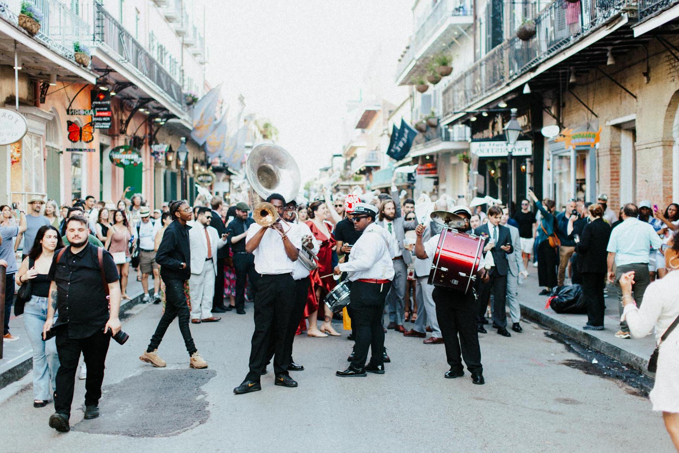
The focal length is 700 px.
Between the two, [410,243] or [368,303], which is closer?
[368,303]

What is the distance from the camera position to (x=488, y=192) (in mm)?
26359

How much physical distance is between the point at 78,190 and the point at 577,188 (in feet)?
43.0

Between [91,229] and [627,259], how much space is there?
9.01m

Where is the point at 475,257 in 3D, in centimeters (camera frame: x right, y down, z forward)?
(136, 31, 705)

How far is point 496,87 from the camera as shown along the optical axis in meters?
19.5

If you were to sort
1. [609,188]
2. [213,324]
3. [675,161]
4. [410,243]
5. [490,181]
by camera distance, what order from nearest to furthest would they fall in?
[410,243] < [213,324] < [675,161] < [609,188] < [490,181]

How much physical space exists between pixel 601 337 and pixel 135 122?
64.0 ft

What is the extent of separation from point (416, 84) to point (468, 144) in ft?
18.5

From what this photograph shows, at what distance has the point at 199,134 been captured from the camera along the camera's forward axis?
2402 cm

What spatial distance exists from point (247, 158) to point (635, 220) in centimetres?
510

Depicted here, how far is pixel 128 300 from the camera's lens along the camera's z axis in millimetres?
12695

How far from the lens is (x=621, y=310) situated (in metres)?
9.41

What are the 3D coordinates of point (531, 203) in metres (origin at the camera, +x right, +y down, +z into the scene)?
(5.53, -0.66, 20.27)

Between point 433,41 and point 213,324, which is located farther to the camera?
point 433,41

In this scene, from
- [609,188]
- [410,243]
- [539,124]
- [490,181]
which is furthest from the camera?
[490,181]

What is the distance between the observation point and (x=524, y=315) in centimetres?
1227

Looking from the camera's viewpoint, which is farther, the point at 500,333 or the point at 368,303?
the point at 500,333

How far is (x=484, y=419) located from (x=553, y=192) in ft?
46.4

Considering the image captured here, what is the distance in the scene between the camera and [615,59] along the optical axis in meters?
14.9

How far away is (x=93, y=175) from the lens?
20.1 m

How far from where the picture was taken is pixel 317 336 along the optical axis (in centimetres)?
977

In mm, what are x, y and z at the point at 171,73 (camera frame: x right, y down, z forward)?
(-7177, -6531, 30031)
